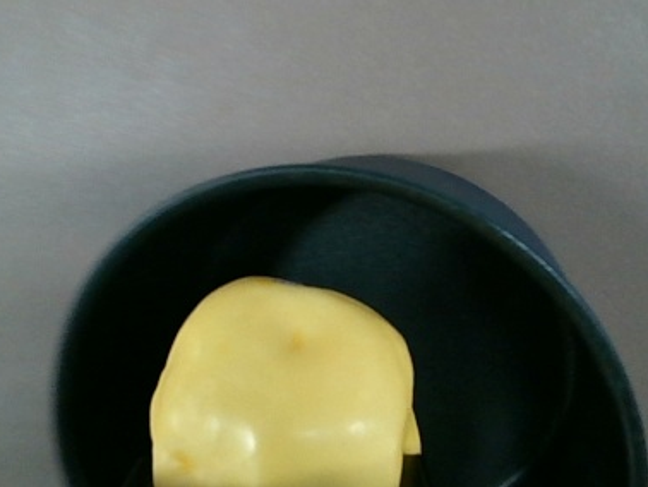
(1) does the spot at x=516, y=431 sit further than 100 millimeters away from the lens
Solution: Yes.
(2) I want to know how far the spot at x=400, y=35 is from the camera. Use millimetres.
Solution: Roughly 234 millimeters.
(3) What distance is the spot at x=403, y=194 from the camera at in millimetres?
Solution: Roughly 166 millimeters.
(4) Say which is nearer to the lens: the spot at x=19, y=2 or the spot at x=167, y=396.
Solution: The spot at x=167, y=396.
